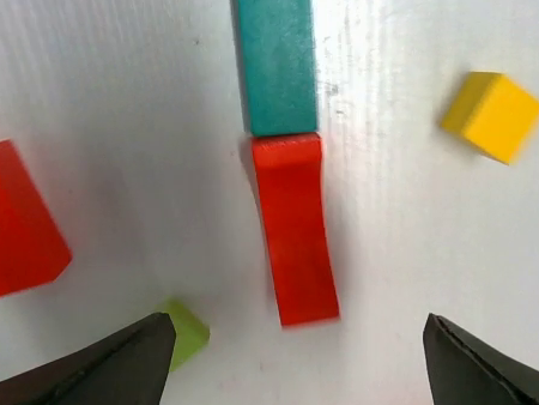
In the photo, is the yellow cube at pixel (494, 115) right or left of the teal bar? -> Right.
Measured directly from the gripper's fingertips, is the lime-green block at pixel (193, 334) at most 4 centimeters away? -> No.
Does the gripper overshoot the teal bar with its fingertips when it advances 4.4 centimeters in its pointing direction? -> No.
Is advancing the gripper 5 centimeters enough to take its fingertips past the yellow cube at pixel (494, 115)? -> No.
